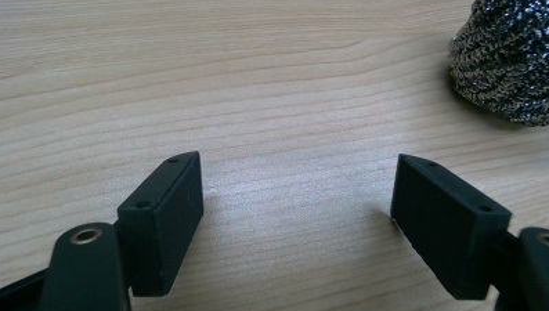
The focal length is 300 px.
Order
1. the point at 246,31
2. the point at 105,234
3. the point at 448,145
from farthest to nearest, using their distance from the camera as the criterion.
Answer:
1. the point at 246,31
2. the point at 448,145
3. the point at 105,234

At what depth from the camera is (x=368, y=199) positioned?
114 millimetres

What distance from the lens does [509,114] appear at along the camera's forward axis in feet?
0.40

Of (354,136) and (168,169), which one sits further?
(354,136)

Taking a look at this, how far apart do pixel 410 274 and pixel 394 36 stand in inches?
4.69

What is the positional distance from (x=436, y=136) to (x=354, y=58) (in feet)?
0.18

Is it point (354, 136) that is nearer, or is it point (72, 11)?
point (354, 136)

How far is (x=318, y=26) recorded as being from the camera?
0.16m

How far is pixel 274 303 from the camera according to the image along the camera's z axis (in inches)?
3.72

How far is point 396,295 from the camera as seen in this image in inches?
3.83

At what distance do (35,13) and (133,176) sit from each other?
11.7 centimetres

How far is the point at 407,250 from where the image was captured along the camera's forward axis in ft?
0.34

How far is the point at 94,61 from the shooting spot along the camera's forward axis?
14.1 cm

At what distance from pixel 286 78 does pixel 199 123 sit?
0.05 metres

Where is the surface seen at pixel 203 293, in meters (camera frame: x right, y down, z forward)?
(-0.023, 0.044, 0.095)

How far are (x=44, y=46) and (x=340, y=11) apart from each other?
15.3cm

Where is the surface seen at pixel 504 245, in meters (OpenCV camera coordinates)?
(0.049, 0.019, 0.064)

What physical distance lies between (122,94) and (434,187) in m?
0.13

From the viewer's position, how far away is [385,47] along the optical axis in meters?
0.15

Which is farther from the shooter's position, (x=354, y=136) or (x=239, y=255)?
(x=354, y=136)

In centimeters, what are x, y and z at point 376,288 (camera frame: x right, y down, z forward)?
(3.3, 4.4, 9.8)

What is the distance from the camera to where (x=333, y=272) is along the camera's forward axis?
0.10 metres

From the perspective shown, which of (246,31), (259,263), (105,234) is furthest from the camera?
(246,31)
